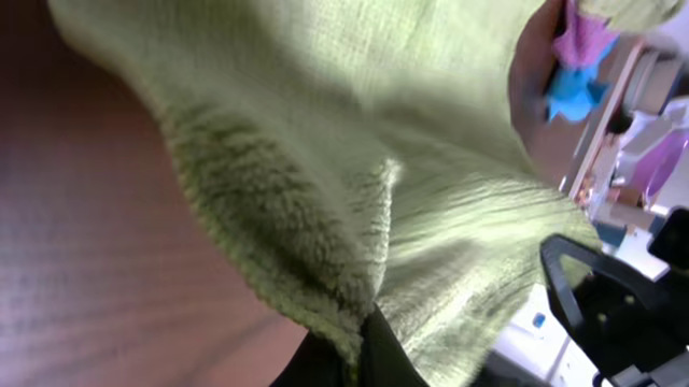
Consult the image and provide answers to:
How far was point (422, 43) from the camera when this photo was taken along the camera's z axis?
0.666 feet

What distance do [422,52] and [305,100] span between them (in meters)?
0.10

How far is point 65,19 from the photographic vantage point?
0.286ft

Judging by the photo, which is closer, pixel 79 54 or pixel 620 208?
pixel 79 54

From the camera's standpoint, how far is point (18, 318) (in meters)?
0.10

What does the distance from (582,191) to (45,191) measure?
4.327 ft

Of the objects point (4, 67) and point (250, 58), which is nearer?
point (4, 67)

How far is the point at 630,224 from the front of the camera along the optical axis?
1499 mm

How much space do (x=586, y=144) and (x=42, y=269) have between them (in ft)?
4.15

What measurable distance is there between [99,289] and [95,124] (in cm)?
5.8

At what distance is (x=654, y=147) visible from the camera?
1132mm

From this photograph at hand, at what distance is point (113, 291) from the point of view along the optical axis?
12.4 cm

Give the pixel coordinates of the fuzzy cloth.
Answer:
(322, 161)

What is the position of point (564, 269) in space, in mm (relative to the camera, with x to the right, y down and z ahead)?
(157, 55, 251)

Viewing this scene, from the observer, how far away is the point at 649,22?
44.1 cm

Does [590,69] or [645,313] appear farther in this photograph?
[590,69]

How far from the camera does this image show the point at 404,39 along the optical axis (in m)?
0.19

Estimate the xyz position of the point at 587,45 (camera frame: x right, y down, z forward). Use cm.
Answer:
(27.8, -17.3, 40.3)
